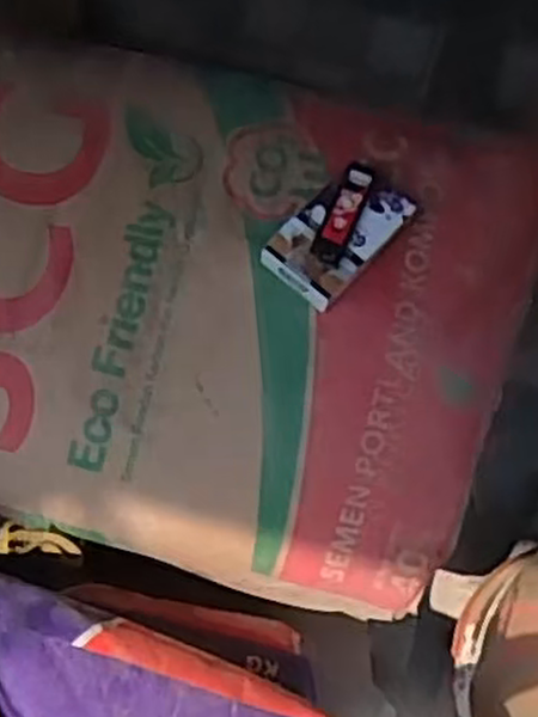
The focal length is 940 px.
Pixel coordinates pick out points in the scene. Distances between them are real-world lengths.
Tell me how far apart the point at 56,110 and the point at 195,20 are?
615 mm

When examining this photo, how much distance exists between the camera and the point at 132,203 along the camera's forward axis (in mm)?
660

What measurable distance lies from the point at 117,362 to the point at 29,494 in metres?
0.114

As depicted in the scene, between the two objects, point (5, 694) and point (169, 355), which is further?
point (169, 355)

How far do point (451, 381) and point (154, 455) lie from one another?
0.210 meters

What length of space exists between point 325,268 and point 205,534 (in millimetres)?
203

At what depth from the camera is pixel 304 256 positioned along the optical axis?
624 mm

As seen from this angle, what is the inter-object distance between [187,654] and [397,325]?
0.265 metres

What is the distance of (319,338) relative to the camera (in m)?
0.646

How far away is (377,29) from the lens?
1150 mm

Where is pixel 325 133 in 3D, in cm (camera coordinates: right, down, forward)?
(3.9, -16.0, 69.5)

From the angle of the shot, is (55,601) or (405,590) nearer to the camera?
(55,601)

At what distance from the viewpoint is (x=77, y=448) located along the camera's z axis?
633 millimetres

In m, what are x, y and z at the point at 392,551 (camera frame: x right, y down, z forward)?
(0.086, 0.135, 0.661)

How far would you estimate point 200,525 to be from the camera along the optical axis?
64.9cm

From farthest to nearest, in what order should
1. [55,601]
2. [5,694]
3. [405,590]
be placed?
[405,590]
[55,601]
[5,694]

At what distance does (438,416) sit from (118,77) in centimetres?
33.4

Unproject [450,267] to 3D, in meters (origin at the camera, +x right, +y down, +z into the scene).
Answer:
(0.123, -0.062, 0.672)

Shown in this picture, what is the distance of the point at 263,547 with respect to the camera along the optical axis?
2.177 ft

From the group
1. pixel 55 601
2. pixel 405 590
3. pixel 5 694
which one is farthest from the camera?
pixel 405 590

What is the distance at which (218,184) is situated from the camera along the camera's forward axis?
2.215 feet

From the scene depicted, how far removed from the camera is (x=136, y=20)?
1214 millimetres
